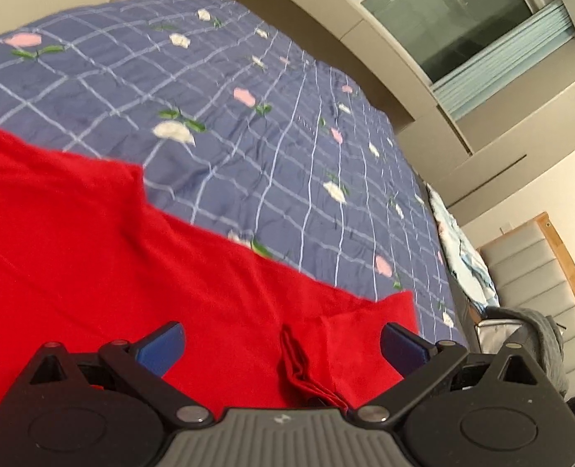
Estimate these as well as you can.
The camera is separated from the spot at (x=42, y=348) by 0.073 m.
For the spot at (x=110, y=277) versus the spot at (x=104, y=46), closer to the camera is the spot at (x=110, y=277).
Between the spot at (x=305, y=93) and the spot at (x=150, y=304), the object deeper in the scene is the spot at (x=305, y=93).
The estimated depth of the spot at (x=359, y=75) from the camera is 1.621 m.
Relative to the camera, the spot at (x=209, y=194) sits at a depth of 0.290 m.
